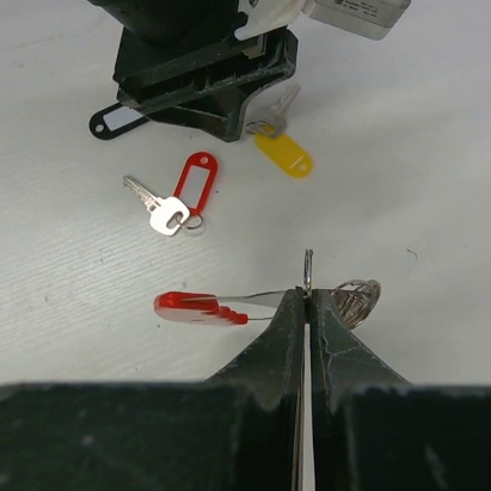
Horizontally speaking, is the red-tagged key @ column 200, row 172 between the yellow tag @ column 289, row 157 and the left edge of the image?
Yes

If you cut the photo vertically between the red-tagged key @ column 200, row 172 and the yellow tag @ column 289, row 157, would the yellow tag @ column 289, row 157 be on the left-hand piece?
No

